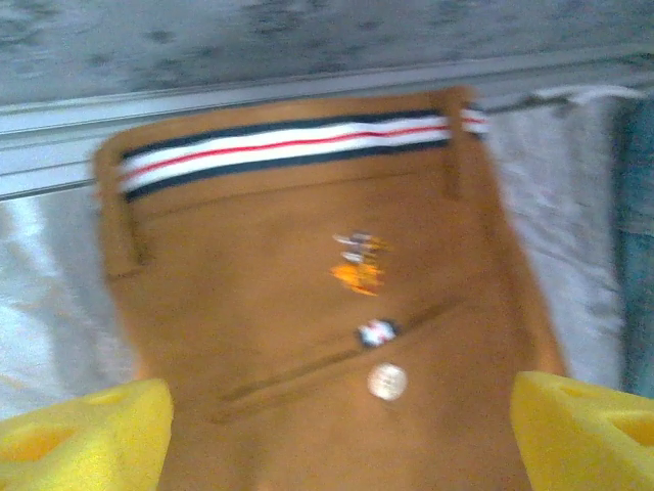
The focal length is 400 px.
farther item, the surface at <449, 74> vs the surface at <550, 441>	The surface at <449, 74>
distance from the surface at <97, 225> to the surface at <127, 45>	8.3 centimeters
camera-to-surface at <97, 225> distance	18.0 centimeters
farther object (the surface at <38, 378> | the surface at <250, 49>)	The surface at <250, 49>
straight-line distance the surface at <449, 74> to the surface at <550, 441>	31.0 centimeters
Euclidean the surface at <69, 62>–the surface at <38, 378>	14.1 centimeters
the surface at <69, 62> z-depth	18.3 centimeters
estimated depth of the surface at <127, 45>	18.2 centimeters
